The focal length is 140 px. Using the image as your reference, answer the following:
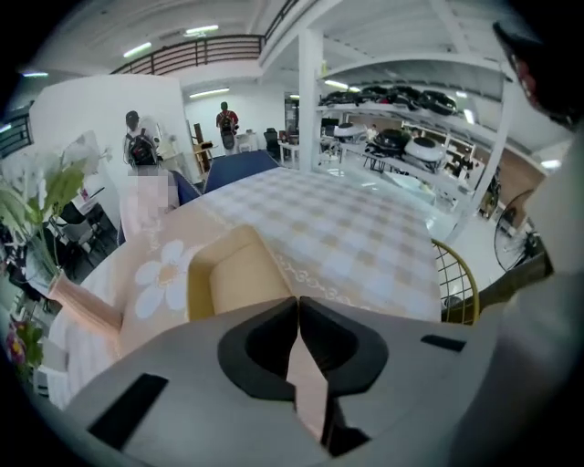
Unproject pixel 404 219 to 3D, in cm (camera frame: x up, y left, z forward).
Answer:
(3.5, -29.7, 31.0)

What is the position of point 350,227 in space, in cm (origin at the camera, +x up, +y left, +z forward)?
(1.0, -12.5, 28.8)

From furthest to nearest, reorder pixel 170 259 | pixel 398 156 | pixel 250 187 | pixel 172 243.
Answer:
pixel 398 156
pixel 250 187
pixel 172 243
pixel 170 259

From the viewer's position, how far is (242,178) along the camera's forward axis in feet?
1.964

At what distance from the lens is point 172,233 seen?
28.5 centimetres

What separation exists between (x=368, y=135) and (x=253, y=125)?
3.830 m

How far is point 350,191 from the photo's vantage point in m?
0.427

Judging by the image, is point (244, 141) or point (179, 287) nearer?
point (179, 287)

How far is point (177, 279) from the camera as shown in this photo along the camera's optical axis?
18.9 centimetres

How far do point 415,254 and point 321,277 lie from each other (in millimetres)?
205

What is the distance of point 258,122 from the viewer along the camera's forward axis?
11.748ft

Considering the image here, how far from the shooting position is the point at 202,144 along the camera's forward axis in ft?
5.676

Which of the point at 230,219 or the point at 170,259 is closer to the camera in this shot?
the point at 170,259

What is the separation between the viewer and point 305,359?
0.390 feet

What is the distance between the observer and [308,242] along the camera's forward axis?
0.258 metres

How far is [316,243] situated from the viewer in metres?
0.254

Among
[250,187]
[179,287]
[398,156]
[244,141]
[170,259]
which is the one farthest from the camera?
[244,141]

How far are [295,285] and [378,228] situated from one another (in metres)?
0.227

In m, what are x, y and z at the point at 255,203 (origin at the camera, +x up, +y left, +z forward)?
(0.080, 0.108, 0.372)

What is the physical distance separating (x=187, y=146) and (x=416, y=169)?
3.082m

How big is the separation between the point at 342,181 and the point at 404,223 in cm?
26.9

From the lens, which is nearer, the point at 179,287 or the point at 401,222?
the point at 179,287

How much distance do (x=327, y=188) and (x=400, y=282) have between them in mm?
349
